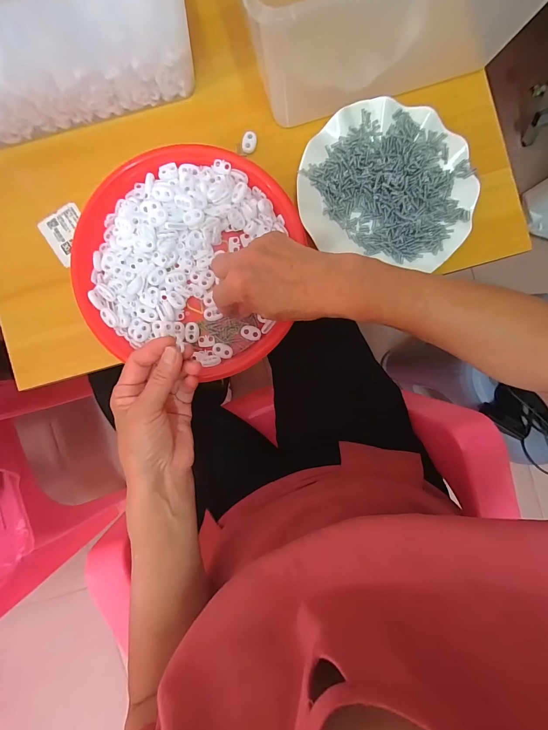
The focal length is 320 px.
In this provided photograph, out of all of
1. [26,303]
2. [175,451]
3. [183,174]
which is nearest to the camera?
[175,451]

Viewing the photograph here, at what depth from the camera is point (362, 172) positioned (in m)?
0.341

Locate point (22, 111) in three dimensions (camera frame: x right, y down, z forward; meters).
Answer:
(-0.246, -0.248, 0.315)

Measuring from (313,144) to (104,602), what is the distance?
1.829 ft

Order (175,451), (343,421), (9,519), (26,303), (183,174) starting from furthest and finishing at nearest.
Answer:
(9,519)
(343,421)
(26,303)
(183,174)
(175,451)

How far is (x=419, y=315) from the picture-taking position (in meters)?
0.247

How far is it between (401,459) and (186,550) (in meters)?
0.270

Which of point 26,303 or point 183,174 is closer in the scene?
point 183,174

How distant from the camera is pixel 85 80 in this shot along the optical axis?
302 mm

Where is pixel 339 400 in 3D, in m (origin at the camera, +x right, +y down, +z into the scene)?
(0.102, 0.056, 0.502)

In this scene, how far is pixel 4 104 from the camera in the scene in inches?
11.93

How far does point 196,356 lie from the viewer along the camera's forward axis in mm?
354

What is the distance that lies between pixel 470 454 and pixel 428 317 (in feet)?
0.661

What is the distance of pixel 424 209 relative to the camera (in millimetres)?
344

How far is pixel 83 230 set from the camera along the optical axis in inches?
13.21

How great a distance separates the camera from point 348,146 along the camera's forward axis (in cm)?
33.9

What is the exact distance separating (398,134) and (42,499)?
2.563 ft

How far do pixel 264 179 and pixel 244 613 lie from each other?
387 mm

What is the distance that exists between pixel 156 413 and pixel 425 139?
38.3cm

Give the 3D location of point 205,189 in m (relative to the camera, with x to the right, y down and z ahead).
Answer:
(-0.070, -0.178, 0.328)

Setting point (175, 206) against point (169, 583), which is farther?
point (175, 206)

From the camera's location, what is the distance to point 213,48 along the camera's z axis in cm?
35.3

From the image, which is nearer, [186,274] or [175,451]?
[175,451]
